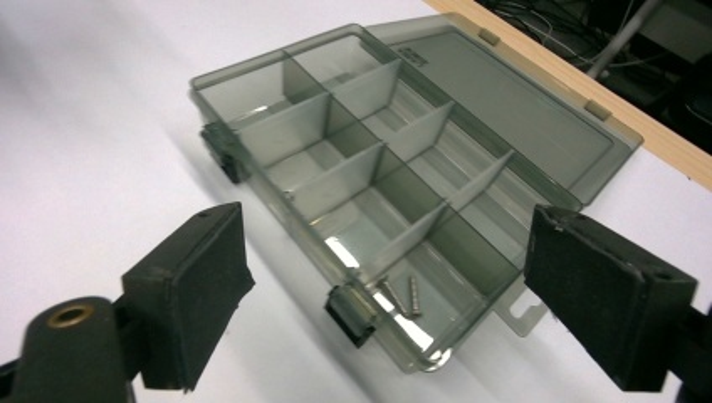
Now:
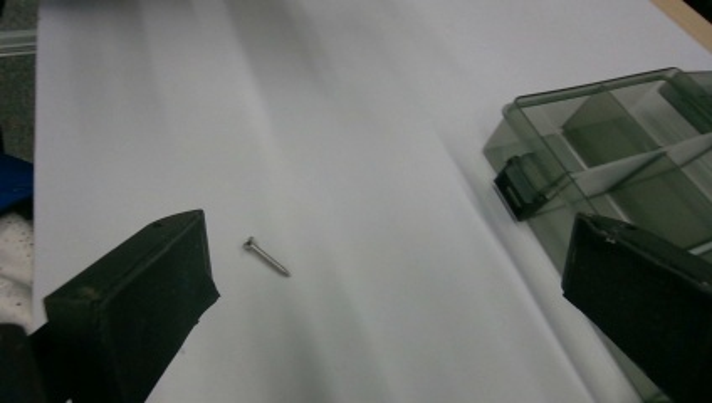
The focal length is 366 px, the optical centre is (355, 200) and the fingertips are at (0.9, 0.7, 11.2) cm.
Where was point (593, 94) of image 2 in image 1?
[283, 61]
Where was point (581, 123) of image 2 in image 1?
[295, 89]
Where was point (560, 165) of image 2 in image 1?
[228, 129]
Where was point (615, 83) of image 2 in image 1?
[298, 46]
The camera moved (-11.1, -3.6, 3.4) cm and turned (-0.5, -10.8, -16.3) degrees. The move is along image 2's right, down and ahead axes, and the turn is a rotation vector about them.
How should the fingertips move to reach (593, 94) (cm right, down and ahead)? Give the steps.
In image 1: (283, 61)
Lens distortion: small
With the camera's turn undone = (283, 61) rotated by (0.5, 10.8, 16.3) degrees = (394, 54)
Parallax in x = 394 - 593 = -199 px
Pixels from centre = 394 - 355 = 39 px
Depth = (focal length * move right - pixels from centre * move ahead) / parallax = (366 * (-11.1) - 39 * 3.4) / (-199) = (-4062.6 - 132.6) / (-199) = -4195.2 / (-199) = 21.1 cm
Right of the camera ~ 13.9 cm
Down from the camera ~ -6.2 cm
From the fingertips = (right, down, depth) - fingertips = (13.9, -6.2, 21.1) - (0.9, 0.7, 11.2) = (13.0, -6.9, 9.9) cm
Between the fingers? no
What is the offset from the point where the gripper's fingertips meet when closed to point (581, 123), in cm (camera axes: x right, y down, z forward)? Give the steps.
In image 1: (295, 89)
Lens distortion: small
With the camera's turn undone = (295, 89) rotated by (0.5, 10.8, 16.3) degrees = (397, 83)
Parallax in x = 397 - 581 = -184 px
Pixels from centre = 397 - 355 = 42 px
Depth = (focal length * move right - pixels from centre * move ahead) / parallax = (366 * (-11.1) - 42 * 3.4) / (-184) = (-4062.6 - 142.8) / (-184) = -4205.4 / (-184) = 22.9 cm
Right of the camera ~ 14.3 cm
Down from the camera ~ -4.9 cm
From the fingertips = (right, down, depth) - fingertips = (14.3, -4.9, 22.9) - (0.9, 0.7, 11.2) = (13.4, -5.6, 11.7) cm
Between the fingers? no
